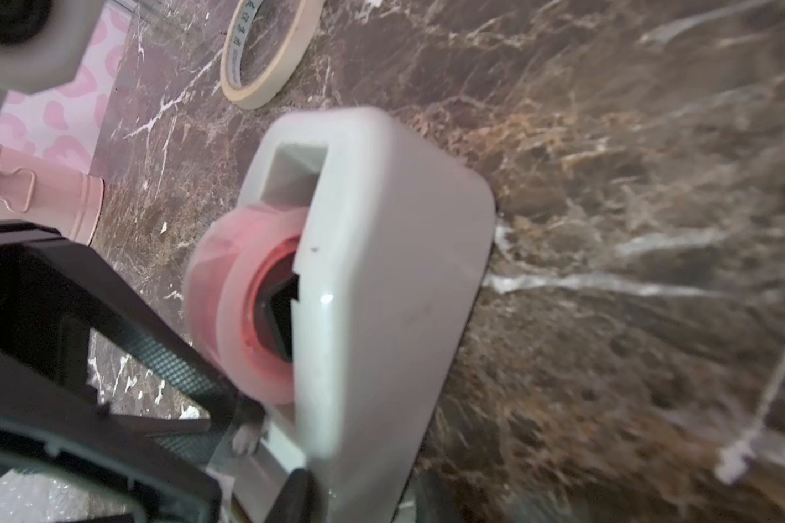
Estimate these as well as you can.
left/right distance from the fingertips to the white plastic tape dispenser @ (386, 266)
right by 0.2 inches
